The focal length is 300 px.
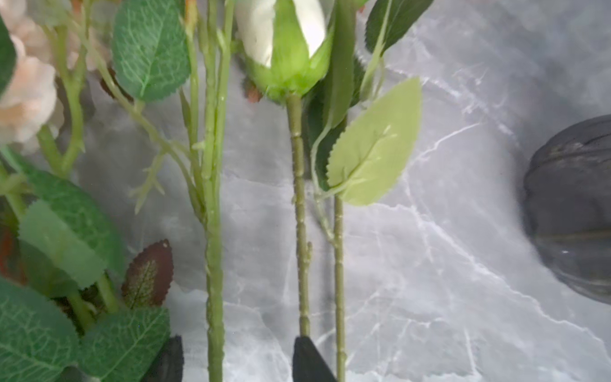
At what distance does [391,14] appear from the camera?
0.511 feet

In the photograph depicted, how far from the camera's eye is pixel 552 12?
0.912ft

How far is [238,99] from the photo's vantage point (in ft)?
0.494

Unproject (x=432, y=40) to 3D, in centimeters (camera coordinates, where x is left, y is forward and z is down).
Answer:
(-8.0, 21.7, -9.3)

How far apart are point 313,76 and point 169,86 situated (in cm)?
6.2

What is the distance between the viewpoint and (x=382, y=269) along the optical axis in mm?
171

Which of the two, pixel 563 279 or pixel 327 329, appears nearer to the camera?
pixel 327 329

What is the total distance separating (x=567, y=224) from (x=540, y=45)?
0.452 ft

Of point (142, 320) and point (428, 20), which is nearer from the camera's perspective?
point (142, 320)

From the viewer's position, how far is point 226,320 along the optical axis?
0.131 metres

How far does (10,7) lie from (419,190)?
0.641 ft

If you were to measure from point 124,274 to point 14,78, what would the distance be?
2.75 inches

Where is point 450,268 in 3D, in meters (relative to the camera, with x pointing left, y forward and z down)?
(-0.078, 0.190, 0.040)

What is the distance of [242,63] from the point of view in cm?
15.4

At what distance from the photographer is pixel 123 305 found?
0.098 meters

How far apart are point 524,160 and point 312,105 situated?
0.530ft

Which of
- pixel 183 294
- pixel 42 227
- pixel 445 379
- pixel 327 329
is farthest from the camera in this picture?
pixel 445 379

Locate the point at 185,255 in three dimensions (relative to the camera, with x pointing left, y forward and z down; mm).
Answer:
(54, 127, 27)

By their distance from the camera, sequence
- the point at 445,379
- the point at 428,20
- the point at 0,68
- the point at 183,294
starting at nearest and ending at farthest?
the point at 0,68, the point at 183,294, the point at 445,379, the point at 428,20

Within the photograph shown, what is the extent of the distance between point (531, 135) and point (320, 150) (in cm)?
17.1

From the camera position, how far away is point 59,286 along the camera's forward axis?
8.7 cm

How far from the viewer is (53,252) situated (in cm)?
8.3

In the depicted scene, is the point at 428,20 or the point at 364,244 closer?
the point at 364,244
